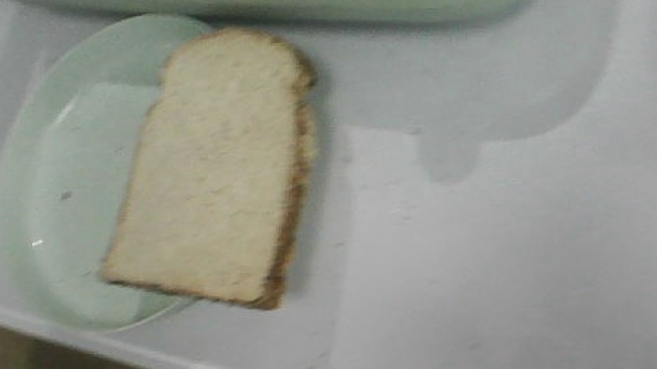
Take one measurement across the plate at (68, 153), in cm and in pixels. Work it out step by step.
Actual size ≈ 17.5 cm
Edge pixels: (86, 329), (109, 27)
Apparent size = sqrt((109 - 86)^2 + (329 - 27)^2) = 303 px
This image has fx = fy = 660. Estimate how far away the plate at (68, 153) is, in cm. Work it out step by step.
Distance = focal length * actual size / apparent size = 660 * 17.5 / 303 = 38.1 cm
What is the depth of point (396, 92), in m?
0.314
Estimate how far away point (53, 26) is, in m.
0.419
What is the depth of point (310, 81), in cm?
32.7
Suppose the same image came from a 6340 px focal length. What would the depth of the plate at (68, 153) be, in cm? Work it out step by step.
Distance = focal length * actual size / apparent size = 6340 * 17.5 / 303 = 366.2 cm
